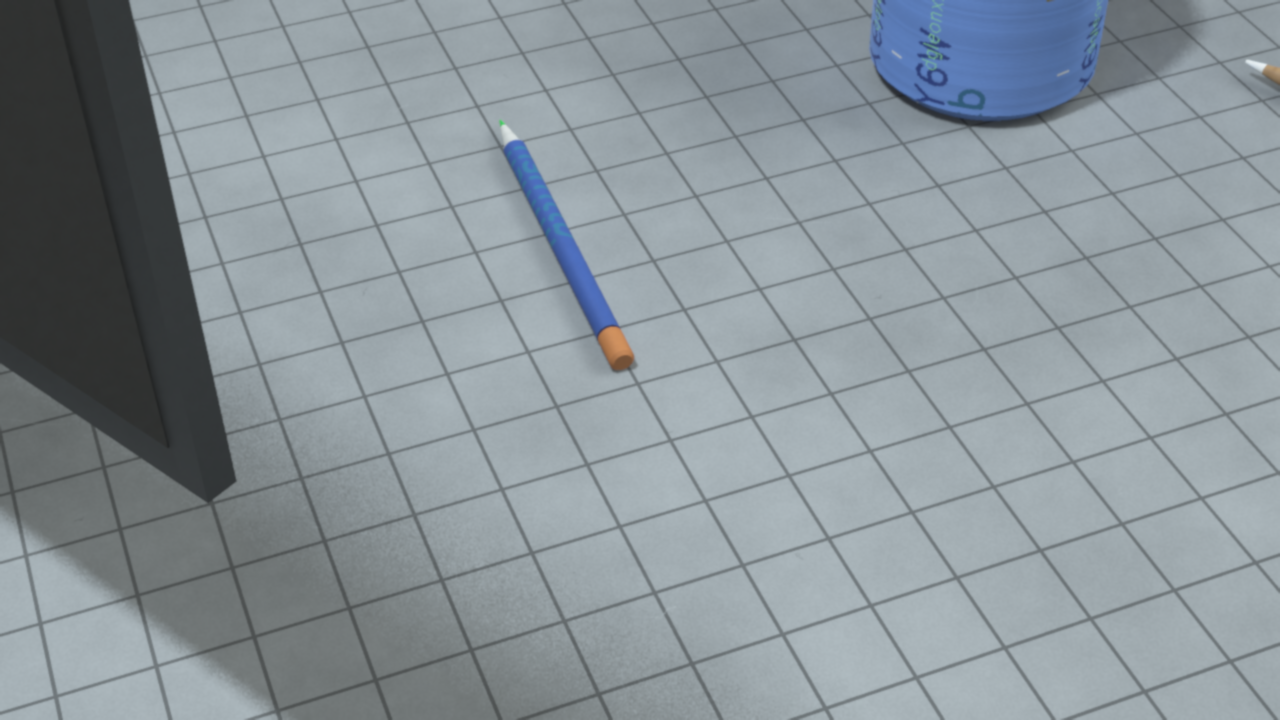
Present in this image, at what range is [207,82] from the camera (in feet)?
2.125

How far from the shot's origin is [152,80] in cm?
64.9

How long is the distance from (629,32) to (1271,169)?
22.0 cm

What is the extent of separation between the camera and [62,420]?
52.8cm

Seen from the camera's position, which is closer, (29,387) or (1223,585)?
(1223,585)

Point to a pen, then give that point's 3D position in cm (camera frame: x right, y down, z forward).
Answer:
(567, 252), at (-2.2, -3.2, 56.8)

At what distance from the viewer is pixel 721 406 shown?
0.529 m

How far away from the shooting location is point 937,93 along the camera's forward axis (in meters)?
0.619

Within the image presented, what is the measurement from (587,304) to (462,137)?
0.331 feet

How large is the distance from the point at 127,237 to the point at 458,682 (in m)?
0.156

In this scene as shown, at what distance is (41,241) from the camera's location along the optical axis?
376 mm

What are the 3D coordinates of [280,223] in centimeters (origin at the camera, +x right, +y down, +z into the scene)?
(-11.2, -4.2, 59.1)

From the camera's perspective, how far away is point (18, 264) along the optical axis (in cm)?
39.0

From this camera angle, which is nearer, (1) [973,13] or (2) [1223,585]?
(2) [1223,585]

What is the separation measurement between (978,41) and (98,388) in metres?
0.317

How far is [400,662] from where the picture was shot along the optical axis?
464 millimetres

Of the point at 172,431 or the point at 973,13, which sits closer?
the point at 172,431

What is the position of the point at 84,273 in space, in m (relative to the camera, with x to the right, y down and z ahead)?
(-0.108, -0.017, 0.371)
